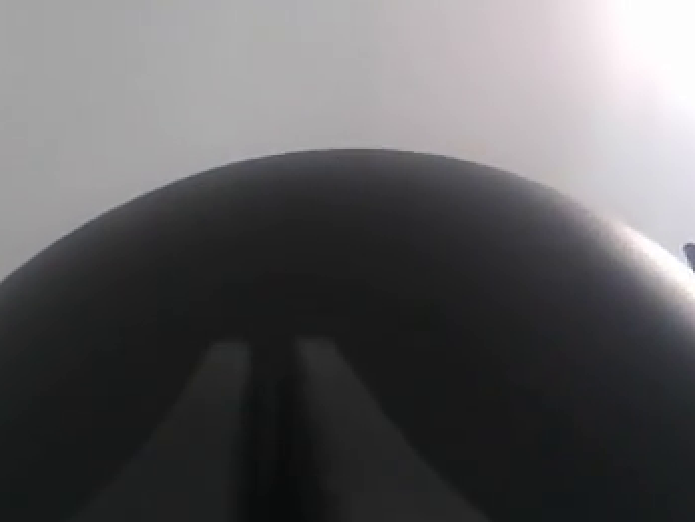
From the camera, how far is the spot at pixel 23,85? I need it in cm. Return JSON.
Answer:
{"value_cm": 52.2}
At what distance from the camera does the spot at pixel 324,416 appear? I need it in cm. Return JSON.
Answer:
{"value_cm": 9.7}
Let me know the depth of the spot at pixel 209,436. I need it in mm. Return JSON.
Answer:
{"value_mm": 92}
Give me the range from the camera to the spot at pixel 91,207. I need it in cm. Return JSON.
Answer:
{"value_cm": 57.0}
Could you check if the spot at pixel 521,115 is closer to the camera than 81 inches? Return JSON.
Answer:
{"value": true}
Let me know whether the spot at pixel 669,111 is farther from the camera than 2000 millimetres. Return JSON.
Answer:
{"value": false}
